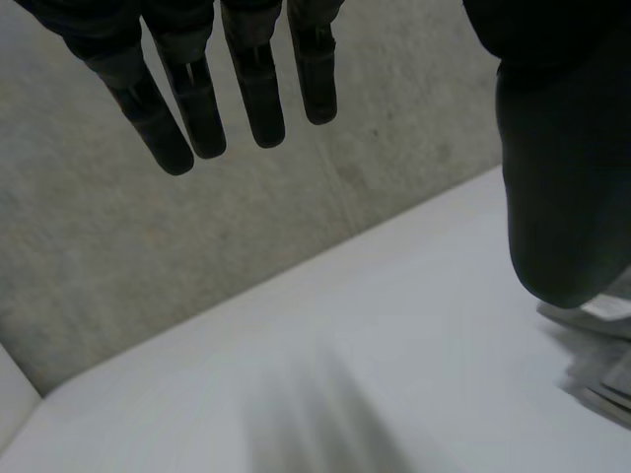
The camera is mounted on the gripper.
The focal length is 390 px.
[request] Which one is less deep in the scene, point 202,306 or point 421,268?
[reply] point 421,268
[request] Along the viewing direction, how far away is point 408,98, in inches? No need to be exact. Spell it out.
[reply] twenty-six inches
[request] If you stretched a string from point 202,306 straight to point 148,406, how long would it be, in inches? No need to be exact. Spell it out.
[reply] nine inches
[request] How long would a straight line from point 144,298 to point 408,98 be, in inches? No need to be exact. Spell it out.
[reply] twenty-two inches
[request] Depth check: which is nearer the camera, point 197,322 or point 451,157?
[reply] point 197,322
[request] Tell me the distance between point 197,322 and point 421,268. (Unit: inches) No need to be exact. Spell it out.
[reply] fourteen inches
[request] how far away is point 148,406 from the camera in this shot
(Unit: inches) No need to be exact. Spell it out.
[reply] seventeen inches
